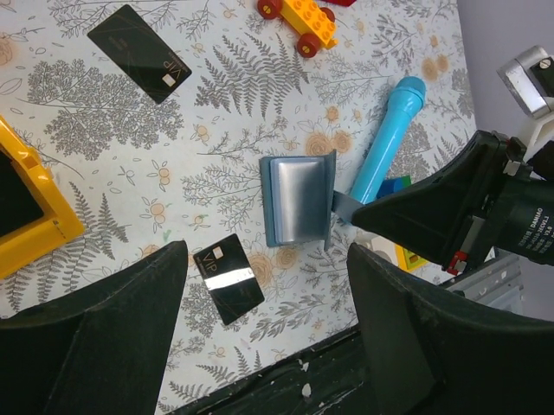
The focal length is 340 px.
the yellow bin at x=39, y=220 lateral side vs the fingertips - left
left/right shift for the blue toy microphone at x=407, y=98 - 188 millimeters right
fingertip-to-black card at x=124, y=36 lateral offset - 139 millimeters left
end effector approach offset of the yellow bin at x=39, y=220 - 80 millimeters
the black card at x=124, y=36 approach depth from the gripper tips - 251 millimeters
